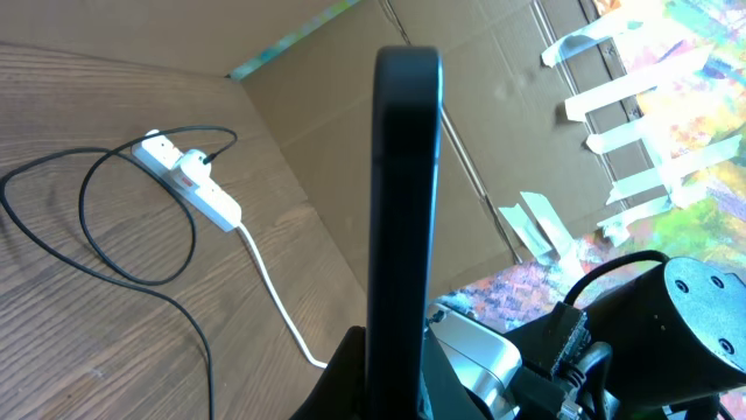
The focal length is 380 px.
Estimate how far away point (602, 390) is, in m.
0.19
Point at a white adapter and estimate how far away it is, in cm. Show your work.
Pixel: (180, 168)
Edges: (149, 139), (240, 214)
Apparent span = sqrt((240 - 149)^2 + (214 - 139)^2) = 118 px
True span: about 19.1 cm
Depth = focal length * true span / apparent span = 380 * 19.1 / 118 = 61.5 cm
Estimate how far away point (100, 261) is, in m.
0.44
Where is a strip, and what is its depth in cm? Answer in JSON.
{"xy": [682, 64], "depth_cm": 88.7}
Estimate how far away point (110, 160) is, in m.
0.52
